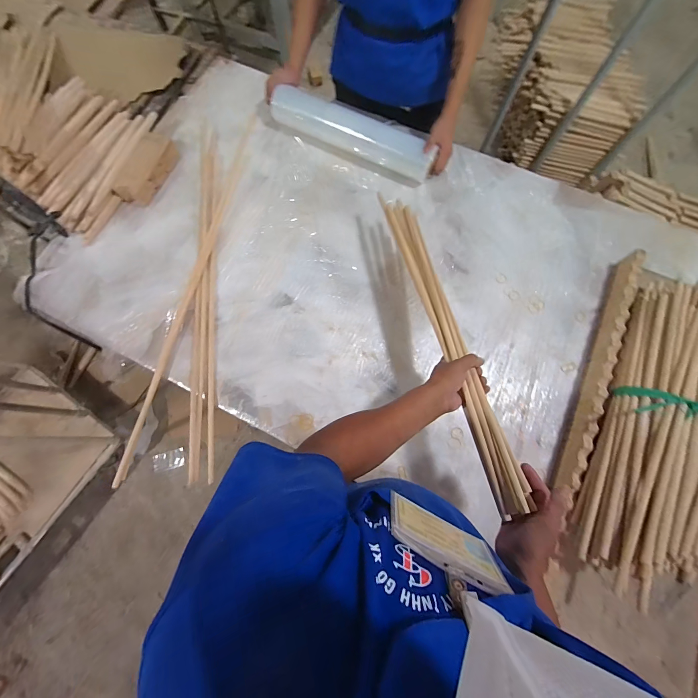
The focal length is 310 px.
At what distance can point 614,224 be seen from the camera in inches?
32.90

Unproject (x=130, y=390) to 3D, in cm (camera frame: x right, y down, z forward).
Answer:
(-104.7, 19.7, 147.6)

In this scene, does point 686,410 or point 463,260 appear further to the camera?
point 463,260

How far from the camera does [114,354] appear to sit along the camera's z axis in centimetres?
81.2

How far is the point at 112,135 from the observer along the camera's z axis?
0.871 m

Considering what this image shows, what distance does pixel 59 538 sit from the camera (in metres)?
1.312

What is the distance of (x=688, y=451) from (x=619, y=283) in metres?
0.401

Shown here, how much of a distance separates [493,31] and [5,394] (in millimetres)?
3045

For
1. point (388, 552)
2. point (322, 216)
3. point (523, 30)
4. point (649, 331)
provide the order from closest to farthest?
point (388, 552) < point (649, 331) < point (322, 216) < point (523, 30)

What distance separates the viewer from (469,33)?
29.35 inches

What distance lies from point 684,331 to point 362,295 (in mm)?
688

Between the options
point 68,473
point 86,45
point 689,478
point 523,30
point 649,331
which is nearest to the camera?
point 689,478

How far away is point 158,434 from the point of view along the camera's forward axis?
1.469 meters

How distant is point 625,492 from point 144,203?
51.38 inches

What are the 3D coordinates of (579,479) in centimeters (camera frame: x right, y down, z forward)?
(46.5, 26.3, 62.2)

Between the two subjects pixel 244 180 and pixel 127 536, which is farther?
pixel 127 536

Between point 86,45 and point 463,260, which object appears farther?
point 86,45

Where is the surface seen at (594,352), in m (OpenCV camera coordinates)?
(0.582, 0.009, 0.732)

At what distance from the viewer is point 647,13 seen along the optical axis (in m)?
0.920

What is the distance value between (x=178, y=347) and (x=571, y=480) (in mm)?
934

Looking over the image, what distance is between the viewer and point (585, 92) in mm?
1113

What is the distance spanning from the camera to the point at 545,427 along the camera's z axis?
0.717 metres

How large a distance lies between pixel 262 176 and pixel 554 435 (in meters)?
1.029
